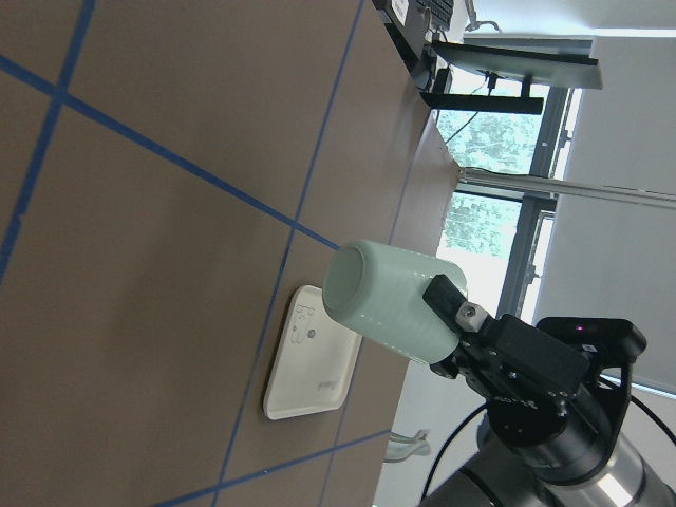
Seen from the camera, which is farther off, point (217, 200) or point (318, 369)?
point (318, 369)

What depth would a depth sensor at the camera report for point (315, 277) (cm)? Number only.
84

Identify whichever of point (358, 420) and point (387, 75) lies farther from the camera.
point (358, 420)

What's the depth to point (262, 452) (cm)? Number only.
80

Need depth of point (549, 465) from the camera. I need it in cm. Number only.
35

